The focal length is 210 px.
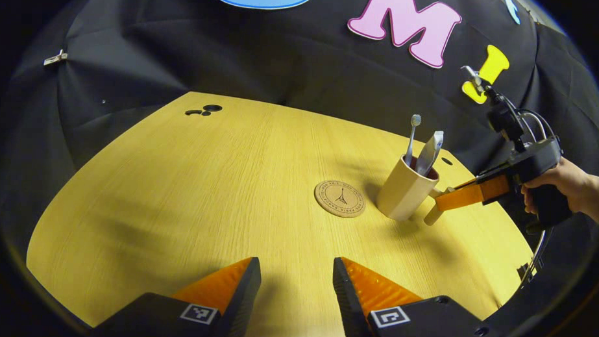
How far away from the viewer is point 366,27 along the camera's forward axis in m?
0.432

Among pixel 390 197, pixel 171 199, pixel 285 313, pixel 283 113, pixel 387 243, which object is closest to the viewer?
pixel 285 313

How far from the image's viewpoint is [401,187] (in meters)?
0.297

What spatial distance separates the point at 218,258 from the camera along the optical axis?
0.194 m

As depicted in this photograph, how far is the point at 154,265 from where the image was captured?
0.517 feet

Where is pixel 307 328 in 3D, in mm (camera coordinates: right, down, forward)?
(7, 177, 145)

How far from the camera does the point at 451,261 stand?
25.1cm

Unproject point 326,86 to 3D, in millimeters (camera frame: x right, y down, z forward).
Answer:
(84, -289, 593)

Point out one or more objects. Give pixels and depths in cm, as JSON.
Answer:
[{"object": "coaster", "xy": [340, 198], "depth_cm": 33.3}, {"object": "worktop", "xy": [198, 190], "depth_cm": 27.0}]

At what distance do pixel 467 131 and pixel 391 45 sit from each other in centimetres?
54.5

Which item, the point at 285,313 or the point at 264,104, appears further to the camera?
the point at 264,104

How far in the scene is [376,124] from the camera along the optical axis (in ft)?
2.270

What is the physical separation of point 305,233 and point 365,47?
0.570 m

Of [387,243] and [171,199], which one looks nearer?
[171,199]

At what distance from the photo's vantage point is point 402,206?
30.4 cm

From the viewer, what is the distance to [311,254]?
231mm

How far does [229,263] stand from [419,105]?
752 mm

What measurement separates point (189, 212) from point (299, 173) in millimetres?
202
